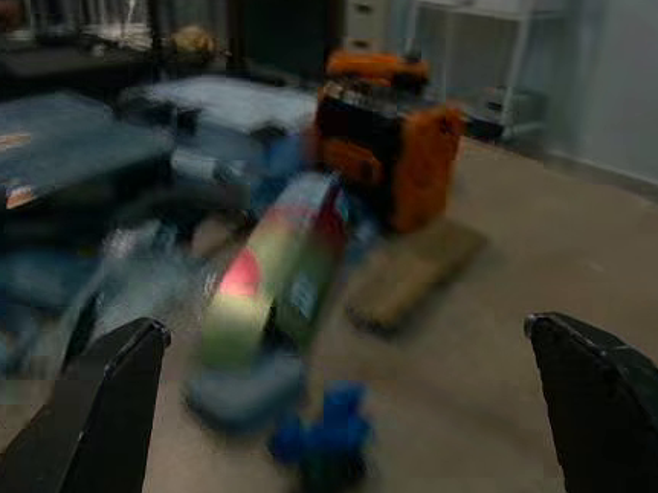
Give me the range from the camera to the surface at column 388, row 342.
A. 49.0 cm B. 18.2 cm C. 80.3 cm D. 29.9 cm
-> D
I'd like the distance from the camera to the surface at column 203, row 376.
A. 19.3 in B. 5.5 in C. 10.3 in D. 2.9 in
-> C
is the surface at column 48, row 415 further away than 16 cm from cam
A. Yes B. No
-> B
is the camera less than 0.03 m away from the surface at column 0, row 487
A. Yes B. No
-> B
